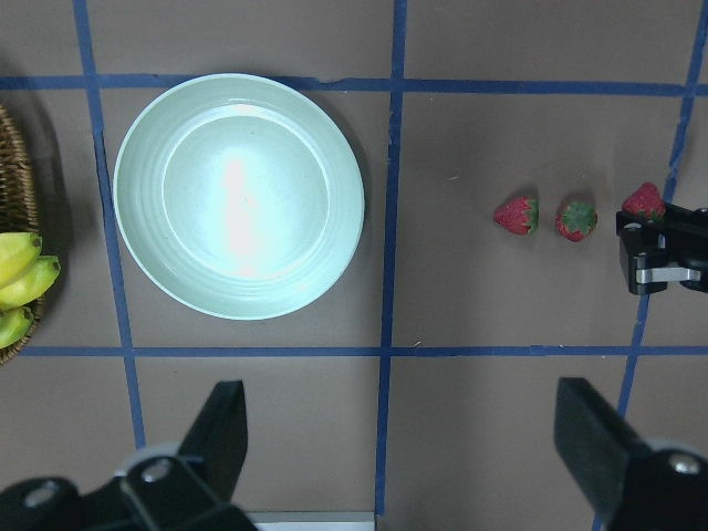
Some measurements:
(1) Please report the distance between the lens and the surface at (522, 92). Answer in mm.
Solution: It's roughly 414mm from the lens.
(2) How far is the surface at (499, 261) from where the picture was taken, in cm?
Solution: I'd say 46.1cm.
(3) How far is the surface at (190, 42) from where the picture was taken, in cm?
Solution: It's roughly 39.3cm from the lens.
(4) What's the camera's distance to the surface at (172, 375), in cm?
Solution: Roughly 48.7cm.
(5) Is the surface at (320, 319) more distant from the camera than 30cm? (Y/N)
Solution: Y
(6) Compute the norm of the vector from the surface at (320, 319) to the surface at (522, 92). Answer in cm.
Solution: It's about 25.8cm.
